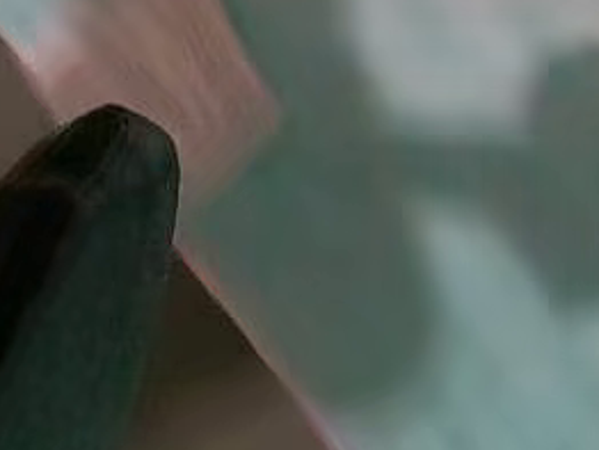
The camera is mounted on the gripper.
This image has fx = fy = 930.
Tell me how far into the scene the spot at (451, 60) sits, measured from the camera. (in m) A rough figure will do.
0.18 m.
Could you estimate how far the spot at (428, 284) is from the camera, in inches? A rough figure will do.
I'd say 7 in.
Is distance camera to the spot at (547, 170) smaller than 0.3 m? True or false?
true
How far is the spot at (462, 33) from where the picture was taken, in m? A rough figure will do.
Looks like 0.18 m.
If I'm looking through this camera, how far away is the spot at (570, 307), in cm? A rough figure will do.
It's about 17 cm away.
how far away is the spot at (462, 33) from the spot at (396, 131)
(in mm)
Roughly 24 mm in a straight line.
